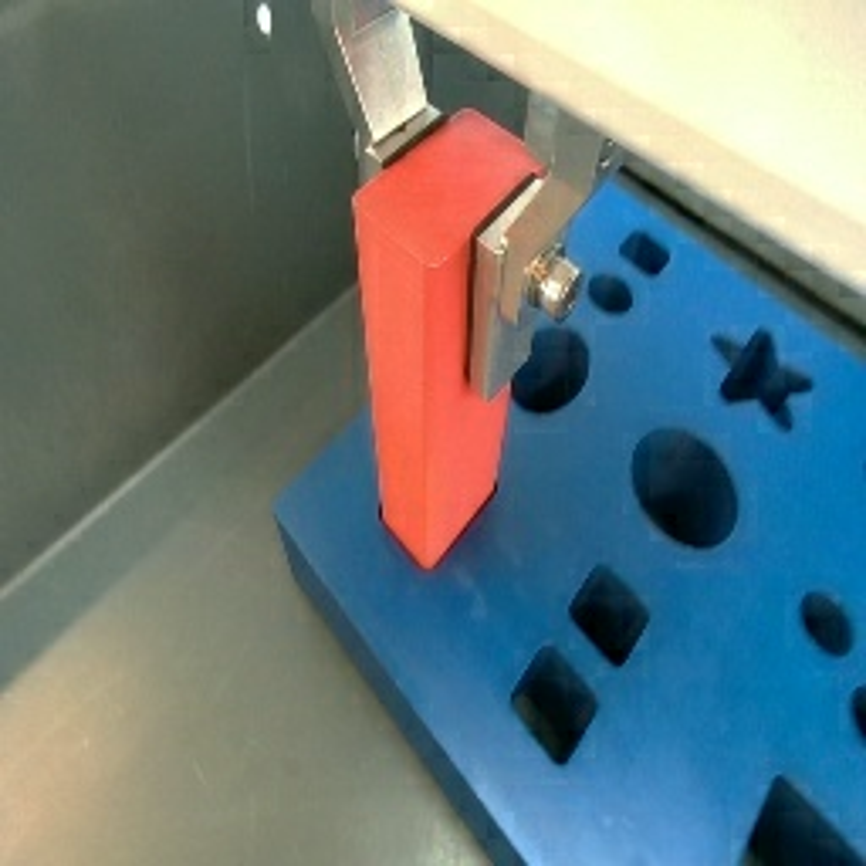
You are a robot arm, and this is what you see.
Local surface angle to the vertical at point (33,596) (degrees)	90
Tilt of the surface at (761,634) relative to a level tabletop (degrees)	0
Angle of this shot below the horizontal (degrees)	55
